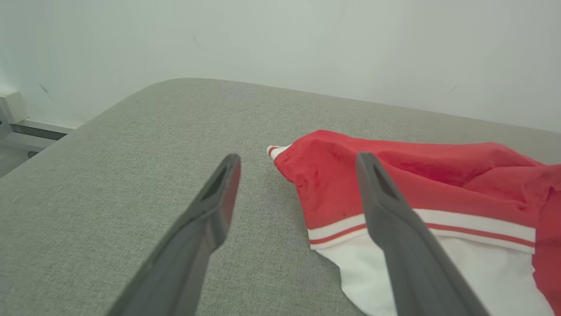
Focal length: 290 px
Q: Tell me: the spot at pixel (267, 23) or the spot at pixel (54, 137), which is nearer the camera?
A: The spot at pixel (267, 23)
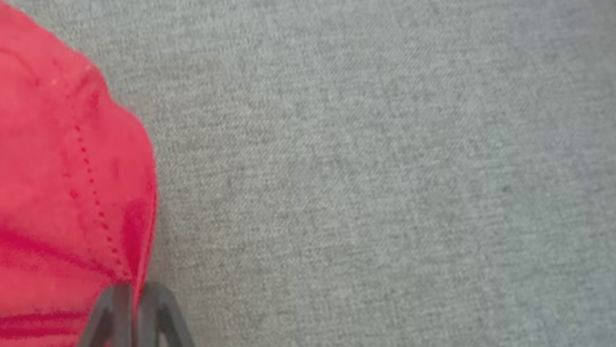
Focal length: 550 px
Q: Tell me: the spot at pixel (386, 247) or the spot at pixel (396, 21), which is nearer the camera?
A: The spot at pixel (386, 247)
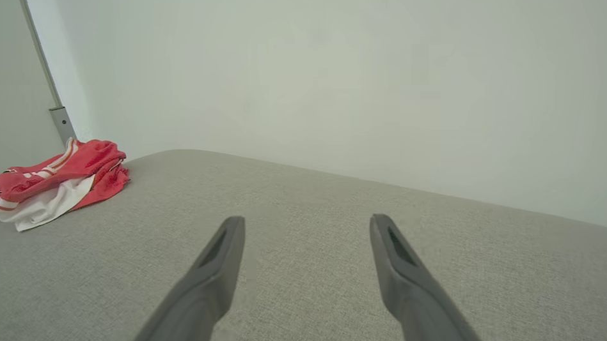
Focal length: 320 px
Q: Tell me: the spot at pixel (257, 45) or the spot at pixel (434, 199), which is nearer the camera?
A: The spot at pixel (434, 199)
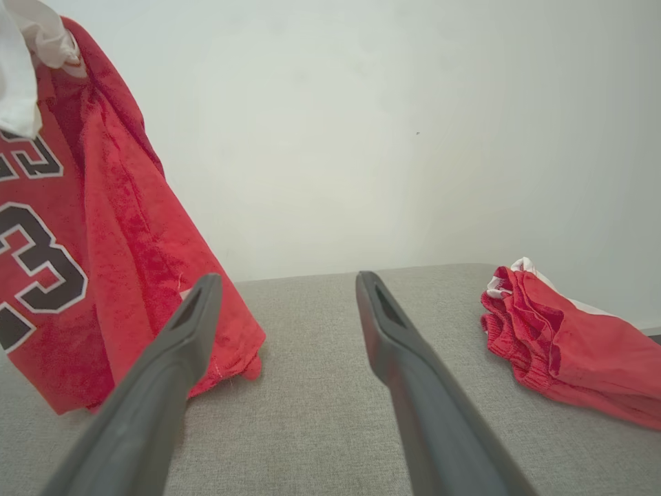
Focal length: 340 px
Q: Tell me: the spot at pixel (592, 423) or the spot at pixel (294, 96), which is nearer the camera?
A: The spot at pixel (592, 423)
